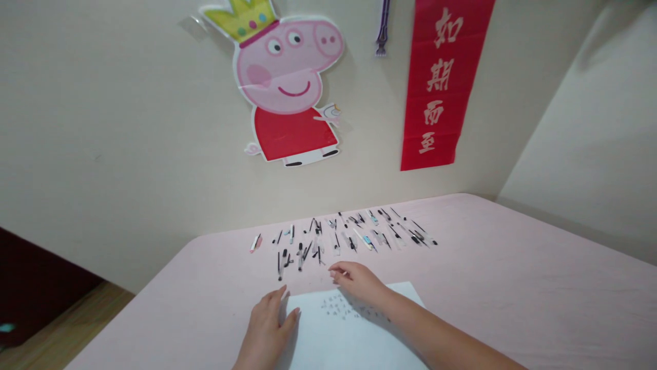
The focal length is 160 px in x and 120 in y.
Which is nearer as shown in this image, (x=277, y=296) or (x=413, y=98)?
(x=277, y=296)

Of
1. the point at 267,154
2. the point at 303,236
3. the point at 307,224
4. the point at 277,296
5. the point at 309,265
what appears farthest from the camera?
the point at 307,224

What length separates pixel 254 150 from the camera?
0.500 metres

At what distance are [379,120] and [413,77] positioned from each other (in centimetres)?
15.5

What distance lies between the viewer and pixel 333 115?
0.470 metres

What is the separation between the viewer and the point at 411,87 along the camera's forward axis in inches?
18.07

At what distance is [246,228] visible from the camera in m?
0.680

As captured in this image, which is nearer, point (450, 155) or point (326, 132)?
point (326, 132)

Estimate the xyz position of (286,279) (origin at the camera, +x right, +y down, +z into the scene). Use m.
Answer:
(-0.112, 0.324, 0.430)

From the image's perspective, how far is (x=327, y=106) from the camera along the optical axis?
45.3 centimetres

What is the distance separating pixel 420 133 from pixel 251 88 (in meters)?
0.526

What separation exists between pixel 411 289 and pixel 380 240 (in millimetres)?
173

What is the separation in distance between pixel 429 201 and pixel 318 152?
0.562m

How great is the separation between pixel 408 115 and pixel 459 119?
7.20 inches

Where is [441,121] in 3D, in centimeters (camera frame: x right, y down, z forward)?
(37.2, -28.8, 53.0)

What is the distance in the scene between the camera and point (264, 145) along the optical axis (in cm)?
49.0

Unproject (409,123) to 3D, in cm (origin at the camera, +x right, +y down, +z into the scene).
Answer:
(26.3, -27.4, 51.9)

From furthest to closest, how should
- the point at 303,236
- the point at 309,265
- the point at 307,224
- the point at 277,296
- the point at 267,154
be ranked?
the point at 307,224
the point at 303,236
the point at 267,154
the point at 309,265
the point at 277,296

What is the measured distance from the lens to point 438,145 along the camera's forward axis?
1.888 ft

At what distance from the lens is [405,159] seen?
59.2 cm

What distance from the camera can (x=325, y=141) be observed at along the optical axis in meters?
0.510

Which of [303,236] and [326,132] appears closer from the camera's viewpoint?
[326,132]

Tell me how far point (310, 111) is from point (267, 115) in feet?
0.392
